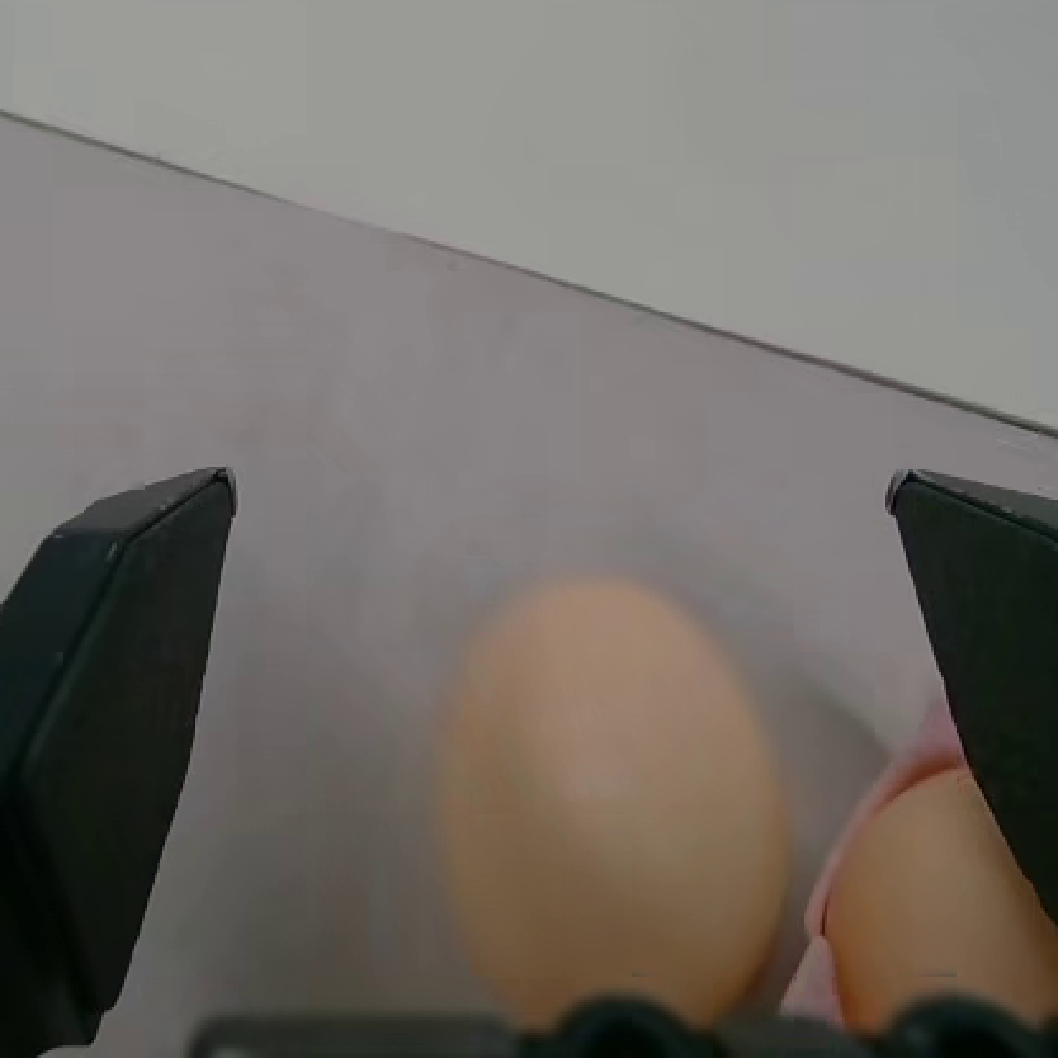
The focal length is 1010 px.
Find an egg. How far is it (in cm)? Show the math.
Position in the image: (612, 797)
Endpoints: (439, 804), (784, 799)
Apparent span = √((784 - 439)² + (804 - 799)²) = 345 px
Physical span ≈ 3.6 cm
Distance from the camera = focal length × physical span / apparent span = 1010 × 3.6 / 345 = 10.5 cm
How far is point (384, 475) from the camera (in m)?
0.147
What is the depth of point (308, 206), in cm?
17.4
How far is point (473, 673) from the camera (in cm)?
11.3
